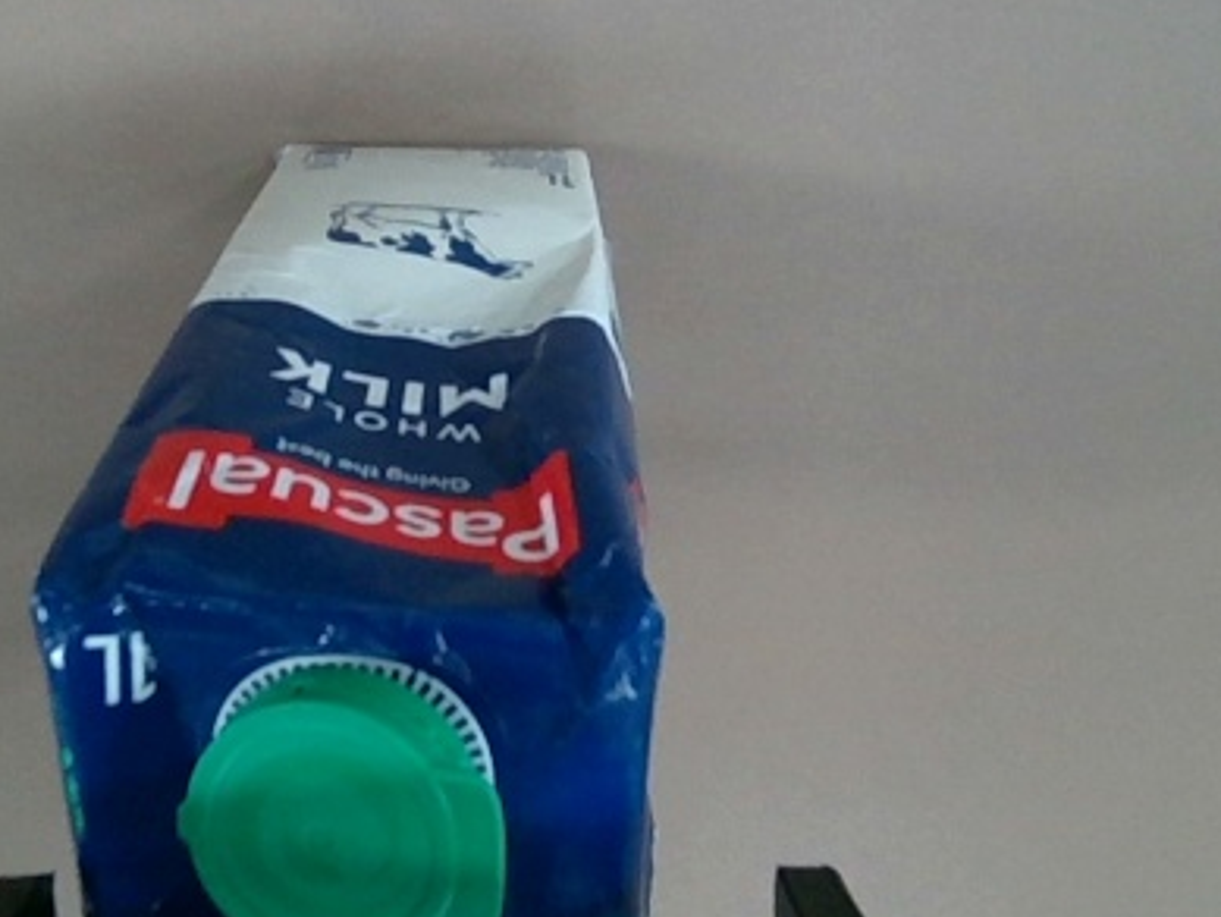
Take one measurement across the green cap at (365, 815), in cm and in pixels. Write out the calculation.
Real size ≈ 3.4 cm
Edge pixels: (180, 832), (499, 803)
Size in the image = √((499 - 180)² + (832 - 803)²) = 320 px
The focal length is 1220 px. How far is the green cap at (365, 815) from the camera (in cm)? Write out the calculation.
Depth = focal length × real size / size in the image = 1220 × 3.4 / 320 = 13.0 cm
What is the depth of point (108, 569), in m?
0.14
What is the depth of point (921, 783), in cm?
38.5
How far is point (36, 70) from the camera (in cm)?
28.7
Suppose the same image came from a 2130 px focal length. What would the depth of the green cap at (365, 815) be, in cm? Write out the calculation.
Depth = focal length × real size / size in the image = 2130 × 3.4 / 320 = 22.6 cm
